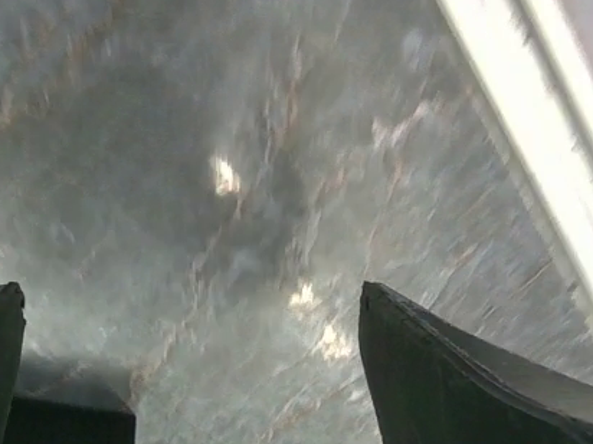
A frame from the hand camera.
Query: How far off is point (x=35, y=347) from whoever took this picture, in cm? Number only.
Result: 17.4
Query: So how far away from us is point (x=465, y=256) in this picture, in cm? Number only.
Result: 20.1
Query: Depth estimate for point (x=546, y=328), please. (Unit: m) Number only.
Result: 0.215
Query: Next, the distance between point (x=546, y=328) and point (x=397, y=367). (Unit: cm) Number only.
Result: 10.9
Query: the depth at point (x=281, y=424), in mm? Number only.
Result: 201
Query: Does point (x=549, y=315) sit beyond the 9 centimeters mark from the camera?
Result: yes
